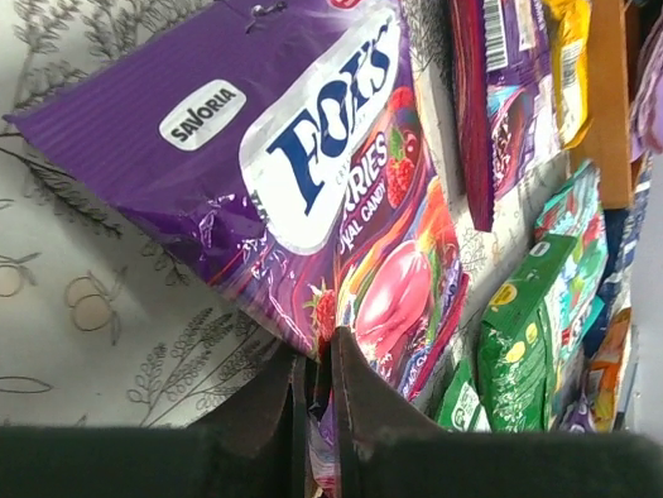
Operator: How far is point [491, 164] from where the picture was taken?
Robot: Its depth is about 0.251 m.
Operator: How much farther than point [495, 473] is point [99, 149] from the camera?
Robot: Point [99, 149] is 0.057 m farther back.
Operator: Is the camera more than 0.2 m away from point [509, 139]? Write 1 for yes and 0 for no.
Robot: 1
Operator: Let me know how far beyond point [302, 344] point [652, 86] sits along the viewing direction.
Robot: 0.330 m farther.
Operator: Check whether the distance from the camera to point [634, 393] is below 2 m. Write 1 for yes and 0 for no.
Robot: 1
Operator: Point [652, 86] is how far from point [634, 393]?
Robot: Roughly 0.711 m in a straight line.
